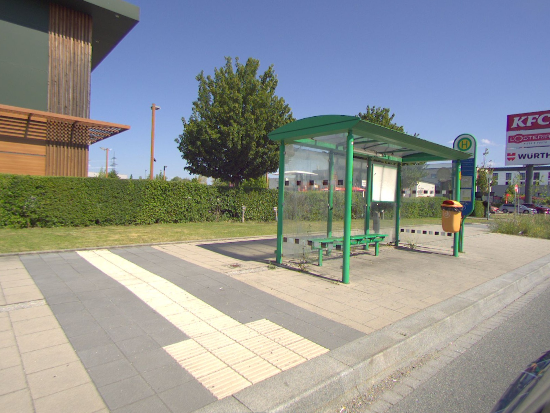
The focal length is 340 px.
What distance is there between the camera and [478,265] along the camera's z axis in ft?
23.9

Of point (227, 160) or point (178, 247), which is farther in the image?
point (227, 160)

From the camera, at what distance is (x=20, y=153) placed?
1350 cm

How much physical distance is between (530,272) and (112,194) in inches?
418

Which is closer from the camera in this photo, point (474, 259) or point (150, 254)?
point (150, 254)

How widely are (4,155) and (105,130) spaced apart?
423cm

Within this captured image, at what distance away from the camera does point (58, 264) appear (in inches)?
210

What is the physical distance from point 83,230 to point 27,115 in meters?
8.10

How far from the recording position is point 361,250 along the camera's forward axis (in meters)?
8.21

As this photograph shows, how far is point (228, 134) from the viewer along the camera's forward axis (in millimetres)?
12109

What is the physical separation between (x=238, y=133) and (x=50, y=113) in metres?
7.93

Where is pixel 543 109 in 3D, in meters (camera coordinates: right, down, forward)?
(53.93, -18.81, 71.20)

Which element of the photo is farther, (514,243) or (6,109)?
(6,109)

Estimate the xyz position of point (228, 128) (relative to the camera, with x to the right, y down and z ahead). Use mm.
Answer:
(-1649, -2649, 11991)

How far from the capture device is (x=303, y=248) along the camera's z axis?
7.02 meters

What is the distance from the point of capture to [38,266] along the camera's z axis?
514 centimetres

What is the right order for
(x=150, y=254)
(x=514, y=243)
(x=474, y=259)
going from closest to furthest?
(x=150, y=254) → (x=474, y=259) → (x=514, y=243)

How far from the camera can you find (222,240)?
8.73 meters

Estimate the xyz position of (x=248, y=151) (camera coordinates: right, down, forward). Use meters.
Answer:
(-0.99, -1.93, 12.39)

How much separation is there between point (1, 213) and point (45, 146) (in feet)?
22.2

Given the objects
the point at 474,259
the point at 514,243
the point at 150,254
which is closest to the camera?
the point at 150,254

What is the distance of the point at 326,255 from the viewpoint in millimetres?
7400

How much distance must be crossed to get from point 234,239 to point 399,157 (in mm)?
4830
